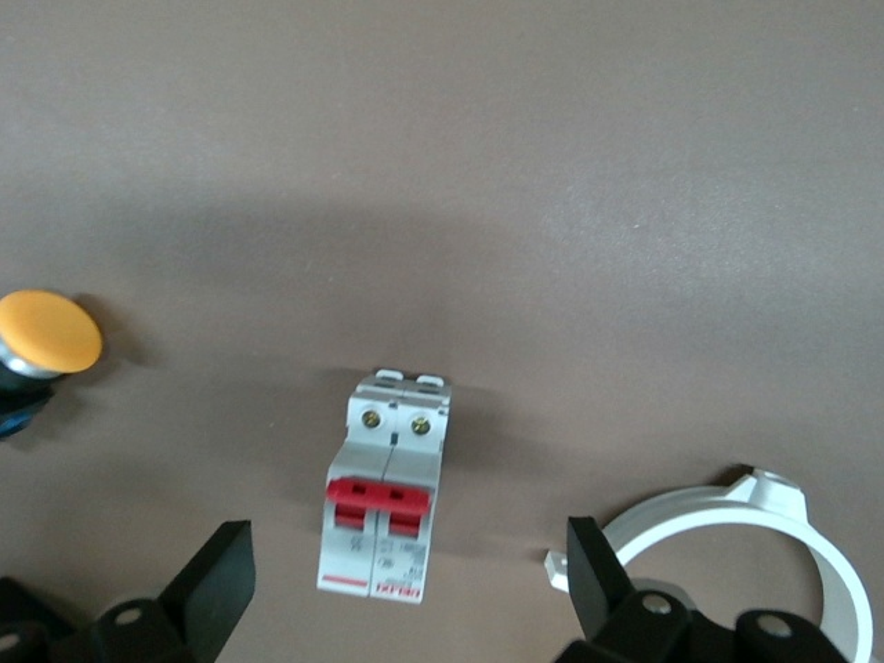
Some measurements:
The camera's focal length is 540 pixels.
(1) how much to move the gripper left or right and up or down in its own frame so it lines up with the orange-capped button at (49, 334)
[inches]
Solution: Move 5.9 inches to the left and 2.1 inches up.
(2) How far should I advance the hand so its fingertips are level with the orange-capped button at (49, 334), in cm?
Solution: The orange-capped button at (49, 334): 5.8 centimetres.
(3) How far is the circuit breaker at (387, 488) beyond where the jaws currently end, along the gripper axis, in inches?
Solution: Still 0.2 inches.
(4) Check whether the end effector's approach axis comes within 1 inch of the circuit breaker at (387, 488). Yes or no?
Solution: yes
